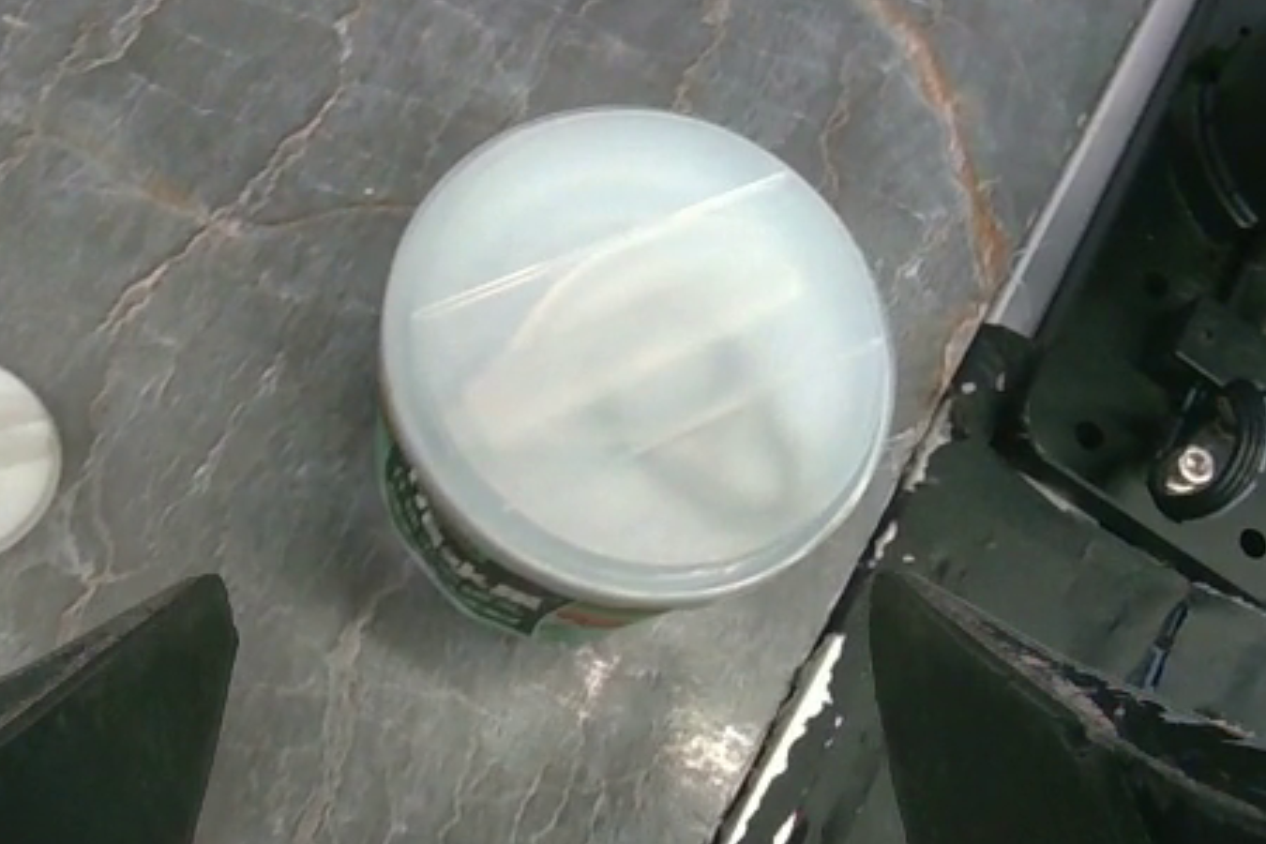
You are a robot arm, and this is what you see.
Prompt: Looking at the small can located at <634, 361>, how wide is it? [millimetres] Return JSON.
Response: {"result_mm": 67}

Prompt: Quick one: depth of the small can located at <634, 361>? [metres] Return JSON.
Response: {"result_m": 0.139}

